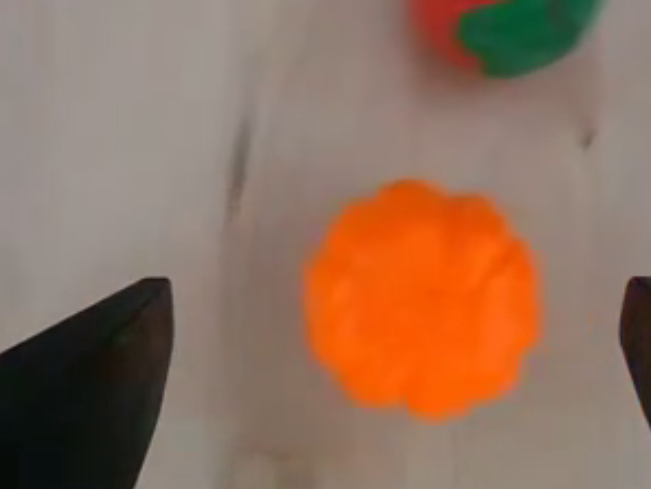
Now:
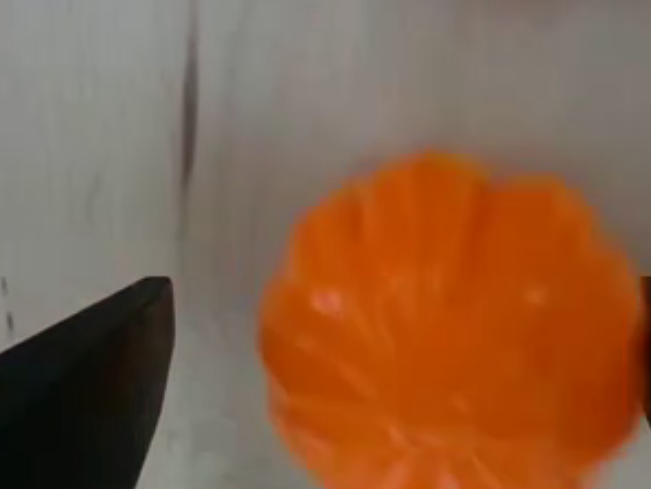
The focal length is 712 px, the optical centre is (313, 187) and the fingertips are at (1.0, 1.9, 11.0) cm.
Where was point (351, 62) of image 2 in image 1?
[350, 133]
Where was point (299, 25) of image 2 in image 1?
[318, 108]
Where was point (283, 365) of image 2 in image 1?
[332, 297]
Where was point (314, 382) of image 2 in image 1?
[349, 310]
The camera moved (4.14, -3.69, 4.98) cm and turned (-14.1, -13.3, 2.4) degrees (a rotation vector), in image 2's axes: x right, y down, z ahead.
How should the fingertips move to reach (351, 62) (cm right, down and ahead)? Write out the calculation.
Same point in image 1: (350, 133)
Lens distortion: small
Without the rotation = (350, 133) rotated by (14.1, 13.3, -2.4) degrees = (522, -63)
Disparity in x = 522 - 351 = 171 px
Pixels from centre = 522 - 313 = 209 px
Depth = (focal length * move right - pixels from centre * move ahead) / disparity = (712 * 4.14 - 209 * 4.98) / 171 = (2947.68 - 1040.82) / 171 = 1906.86 / 171 = 11.2 cm
Right of the camera = (x - centre x) * depth / focal length = (351 - 313) * 11.2 / 712 = 0.6 cm
Down from the camera = (y - centre y) * depth / focal length = (62 - 187) * 11.2 / 712 = -2.0 cm
From the fingertips = (right, down, depth) - fingertips = (0.6, -2.0, 11.2) - (1.0, 1.9, 11.0) = (-0.4, -3.9, 0.2) cm
Between the fingers? no
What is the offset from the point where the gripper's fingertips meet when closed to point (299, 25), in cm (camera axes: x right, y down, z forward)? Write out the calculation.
Same point in image 1: (318, 108)
Lens distortion: small
Without the rotation = (318, 108) rotated by (14.1, 13.3, -2.4) degrees = (485, -88)
Disparity in x = 485 - 299 = 186 px
Pixels from centre = 485 - 313 = 172 px
Depth = (focal length * move right - pixels from centre * move ahead) / disparity = (712 * 4.14 - 172 * 4.98) / 186 = (2947.68 - 856.56) / 186 = 2091.12 / 186 = 11.2 cm
Right of the camera = (x - centre x) * depth / focal length = (299 - 313) * 11.2 / 712 = -0.2 cm
Down from the camera = (y - centre y) * depth / focal length = (25 - 187) * 11.2 / 712 = -2.5 cm
From the fingertips = (right, down, depth) - fingertips = (-0.2, -2.5, 11.2) - (1.0, 1.9, 11.0) = (-1.2, -4.4, 0.2) cm
Between the fingers? no
